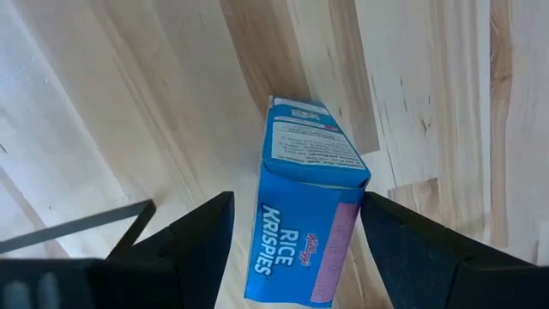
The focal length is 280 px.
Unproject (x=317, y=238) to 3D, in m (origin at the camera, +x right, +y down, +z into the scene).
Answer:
(0.016, 0.032, 0.108)

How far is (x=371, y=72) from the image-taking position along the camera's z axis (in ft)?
0.67

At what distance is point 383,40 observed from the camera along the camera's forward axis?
0.20 meters

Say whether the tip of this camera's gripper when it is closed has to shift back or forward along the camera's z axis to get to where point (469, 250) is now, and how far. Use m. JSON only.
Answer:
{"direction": "back", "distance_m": 0.047}

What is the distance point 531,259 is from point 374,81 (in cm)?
24.9

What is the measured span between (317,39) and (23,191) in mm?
284

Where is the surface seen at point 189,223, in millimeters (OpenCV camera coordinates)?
(-24, 18, 75)

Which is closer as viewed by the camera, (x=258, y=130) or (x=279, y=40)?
(x=279, y=40)

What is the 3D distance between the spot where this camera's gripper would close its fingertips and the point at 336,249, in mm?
23

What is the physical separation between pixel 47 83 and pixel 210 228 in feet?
0.71

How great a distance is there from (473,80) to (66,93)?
31.0cm

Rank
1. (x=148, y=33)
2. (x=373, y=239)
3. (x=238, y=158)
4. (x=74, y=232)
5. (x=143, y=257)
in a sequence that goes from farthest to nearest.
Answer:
(x=74, y=232), (x=238, y=158), (x=148, y=33), (x=373, y=239), (x=143, y=257)

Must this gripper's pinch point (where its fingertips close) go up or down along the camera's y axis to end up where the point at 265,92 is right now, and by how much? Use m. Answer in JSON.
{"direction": "up", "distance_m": 0.068}

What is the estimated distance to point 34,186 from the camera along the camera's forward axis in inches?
9.59

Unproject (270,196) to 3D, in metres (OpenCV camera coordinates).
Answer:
(-0.002, 0.015, 0.102)

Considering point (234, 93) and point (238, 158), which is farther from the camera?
point (238, 158)

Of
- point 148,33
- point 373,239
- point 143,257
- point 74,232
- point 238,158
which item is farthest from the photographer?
point 74,232

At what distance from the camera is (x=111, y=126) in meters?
0.22

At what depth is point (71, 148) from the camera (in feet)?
0.75

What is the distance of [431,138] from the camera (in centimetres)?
22.5

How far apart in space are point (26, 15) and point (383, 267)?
26.7 centimetres

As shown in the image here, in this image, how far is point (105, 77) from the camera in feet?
0.68

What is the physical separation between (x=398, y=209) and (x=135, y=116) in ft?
0.67

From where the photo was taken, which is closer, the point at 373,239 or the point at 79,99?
the point at 373,239

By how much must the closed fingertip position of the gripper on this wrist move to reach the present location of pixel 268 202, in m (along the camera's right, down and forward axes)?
(-0.013, -0.002, -0.007)

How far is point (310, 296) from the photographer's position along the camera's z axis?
0.12m

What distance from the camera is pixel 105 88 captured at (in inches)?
8.29
